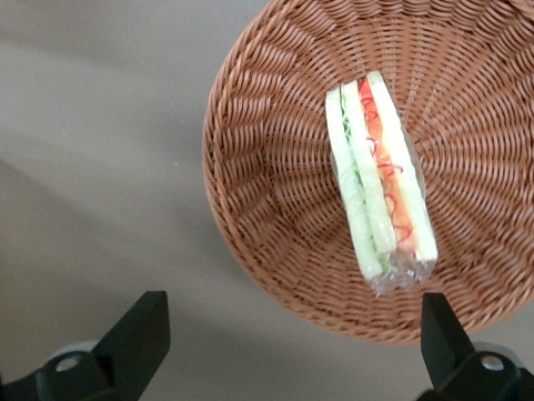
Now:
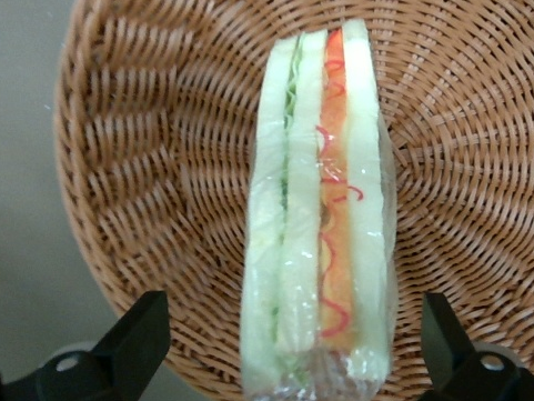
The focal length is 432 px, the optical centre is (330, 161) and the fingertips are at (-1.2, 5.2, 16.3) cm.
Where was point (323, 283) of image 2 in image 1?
[392, 218]
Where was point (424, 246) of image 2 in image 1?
[443, 203]
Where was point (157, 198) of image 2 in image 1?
[264, 207]
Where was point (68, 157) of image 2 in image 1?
[214, 188]
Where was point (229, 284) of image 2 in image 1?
[319, 257]
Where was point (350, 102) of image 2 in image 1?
[383, 120]
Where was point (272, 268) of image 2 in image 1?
[364, 216]
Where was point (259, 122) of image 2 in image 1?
[331, 143]
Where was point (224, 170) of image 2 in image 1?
[304, 180]
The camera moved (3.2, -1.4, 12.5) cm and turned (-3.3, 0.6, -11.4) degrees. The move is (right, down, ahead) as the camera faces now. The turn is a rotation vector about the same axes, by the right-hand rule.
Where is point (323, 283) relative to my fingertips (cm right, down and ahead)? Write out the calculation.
In image 1: (392, 218)
Lens distortion: small
Corrected for the turn = (392, 218) rotated by (3.3, -0.6, 11.4) degrees = (377, 204)
Parallax in y = 204 - 283 = -79 px
Pixels from centre = 204 - 161 = 43 px
Depth = (focal length * move down - pixels from centre * move ahead) / parallax = (432 * (-1.4) - 43 * 12.5) / (-79) = (-604.8 - 537.5) / (-79) = -1142.3 / (-79) = 14.5 cm
Right of the camera = (x - centre x) * depth / focal length = (323 - 330) * 14.5 / 432 = -0.2 cm
Down from the camera = (y - centre y) * depth / focal length = (283 - 161) * 14.5 / 432 = 4.1 cm
Offset = (right, down, depth) - fingertips = (-0.2, 4.1, 14.5) - (-1.2, 5.2, 16.3) = (1.0, -1.1, -1.8) cm
Between the fingers? maybe
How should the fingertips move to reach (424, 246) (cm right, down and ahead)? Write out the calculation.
In image 1: (443, 203)
Lens distortion: small
Corrected for the turn = (443, 203) rotated by (3.3, -0.6, 11.4) degrees = (430, 199)
Parallax in y = 199 - 246 = -47 px
Pixels from centre = 199 - 161 = 38 px
Depth = (focal length * move down - pixels from centre * move ahead) / parallax = (432 * (-1.4) - 38 * 12.5) / (-47) = (-604.8 - 475) / (-47) = -1079.8 / (-47) = 23.0 cm
Right of the camera = (x - centre x) * depth / focal length = (424 - 330) * 23.0 / 432 = 5.0 cm
Down from the camera = (y - centre y) * depth / focal length = (246 - 161) * 23.0 / 432 = 4.5 cm
Offset = (right, down, depth) - fingertips = (5.0, 4.5, 23.0) - (-1.2, 5.2, 16.3) = (6.2, -0.7, 6.7) cm
Between the fingers? no
